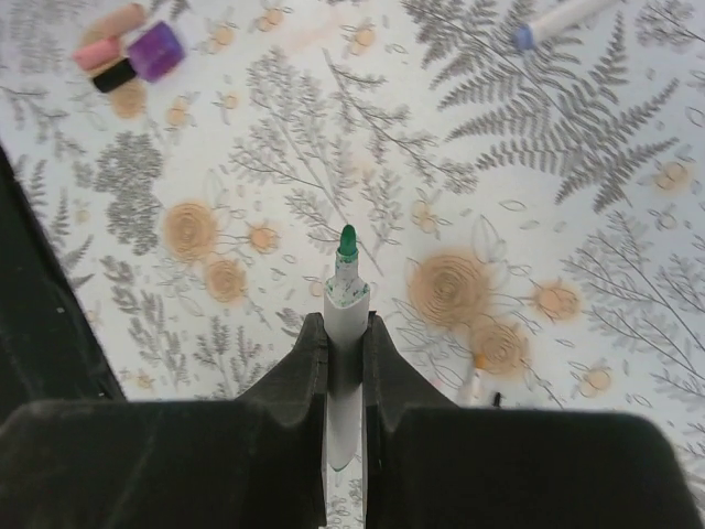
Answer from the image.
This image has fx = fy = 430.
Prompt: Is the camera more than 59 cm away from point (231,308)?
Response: No.

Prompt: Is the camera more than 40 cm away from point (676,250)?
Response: No.

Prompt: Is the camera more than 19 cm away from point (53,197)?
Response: Yes.

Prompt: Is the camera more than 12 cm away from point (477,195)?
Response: Yes.

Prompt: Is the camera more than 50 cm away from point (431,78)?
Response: No.

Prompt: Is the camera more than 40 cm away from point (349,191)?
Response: No.

